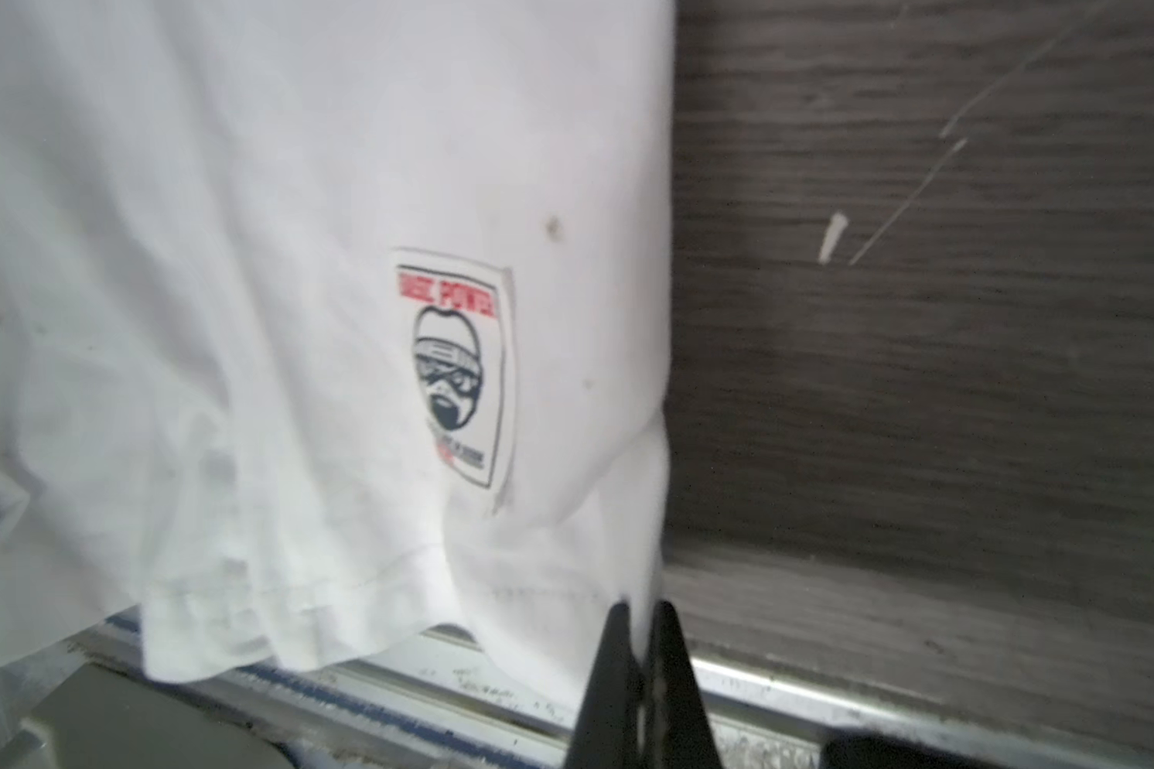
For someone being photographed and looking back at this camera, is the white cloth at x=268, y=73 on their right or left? right
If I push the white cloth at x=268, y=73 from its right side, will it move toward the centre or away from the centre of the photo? away from the centre
